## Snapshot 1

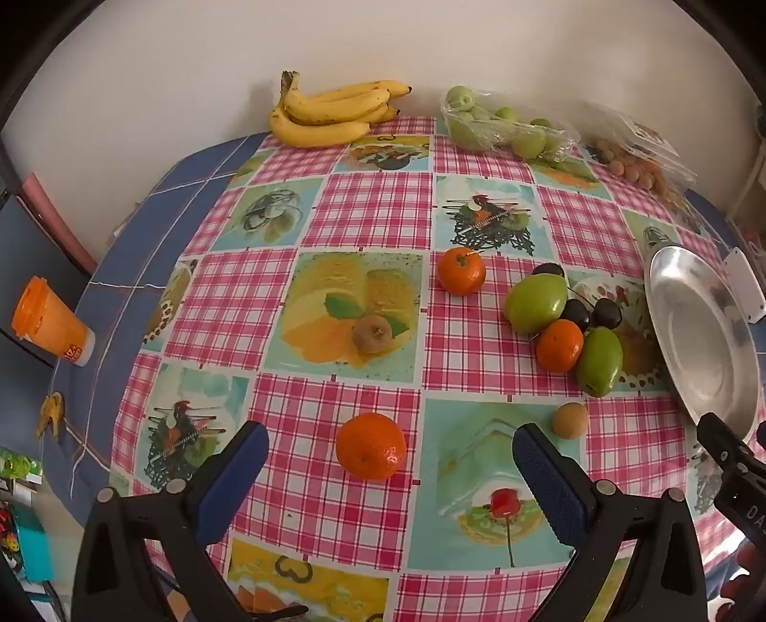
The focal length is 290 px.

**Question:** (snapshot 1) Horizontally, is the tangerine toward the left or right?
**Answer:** right

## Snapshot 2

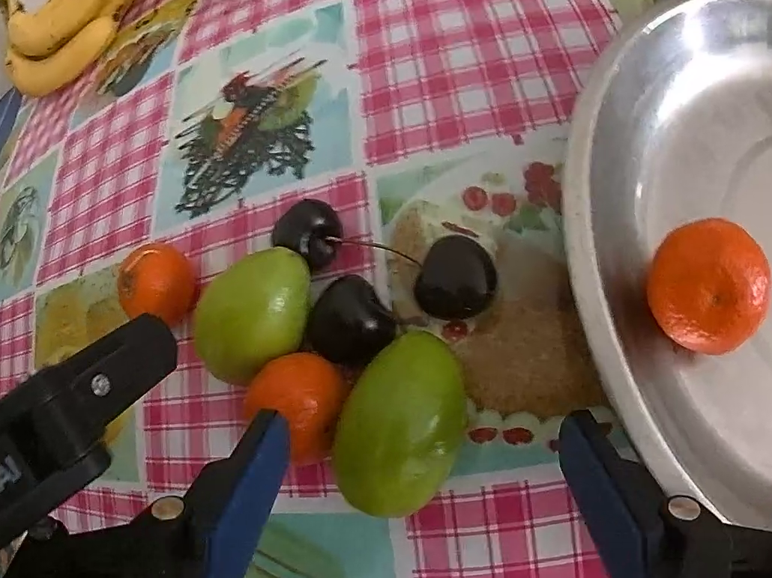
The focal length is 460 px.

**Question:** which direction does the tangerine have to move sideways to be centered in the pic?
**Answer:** left

